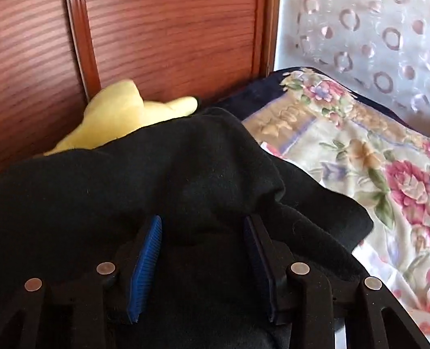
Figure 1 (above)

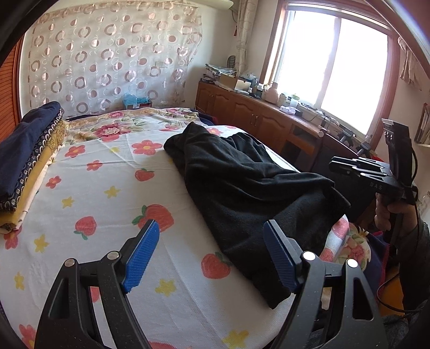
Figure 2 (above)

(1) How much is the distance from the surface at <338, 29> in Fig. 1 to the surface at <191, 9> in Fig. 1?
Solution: 1092 millimeters
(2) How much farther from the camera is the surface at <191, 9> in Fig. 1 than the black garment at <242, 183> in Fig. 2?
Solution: 434 millimeters
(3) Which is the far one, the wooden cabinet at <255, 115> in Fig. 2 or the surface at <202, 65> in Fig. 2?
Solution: the surface at <202, 65> in Fig. 2
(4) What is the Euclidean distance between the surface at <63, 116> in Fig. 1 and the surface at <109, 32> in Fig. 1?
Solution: 247 millimeters
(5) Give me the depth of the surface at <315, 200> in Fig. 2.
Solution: 202 millimeters
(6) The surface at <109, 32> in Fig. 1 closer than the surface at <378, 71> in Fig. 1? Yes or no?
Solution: yes
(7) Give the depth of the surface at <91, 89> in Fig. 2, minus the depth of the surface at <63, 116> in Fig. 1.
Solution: 720 millimeters
